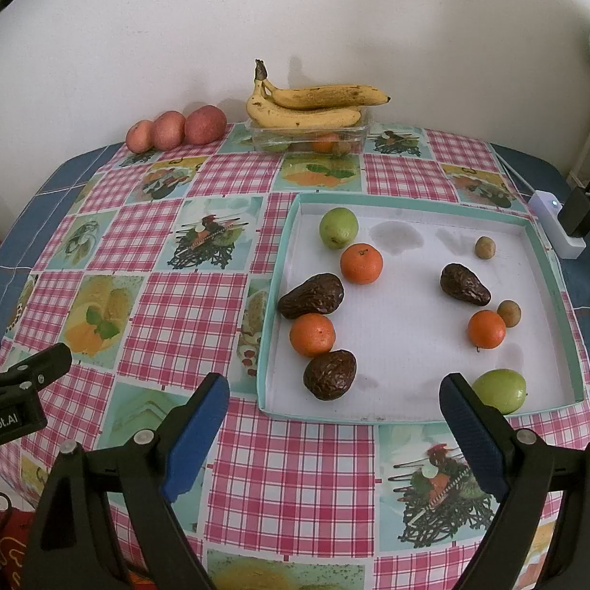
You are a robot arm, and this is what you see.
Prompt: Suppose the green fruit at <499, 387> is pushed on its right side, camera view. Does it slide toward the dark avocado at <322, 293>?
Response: yes

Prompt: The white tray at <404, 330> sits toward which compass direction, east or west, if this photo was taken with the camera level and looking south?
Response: west

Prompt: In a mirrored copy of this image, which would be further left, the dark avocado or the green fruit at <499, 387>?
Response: the green fruit

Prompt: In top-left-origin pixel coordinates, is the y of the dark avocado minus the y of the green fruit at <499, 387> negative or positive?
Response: negative

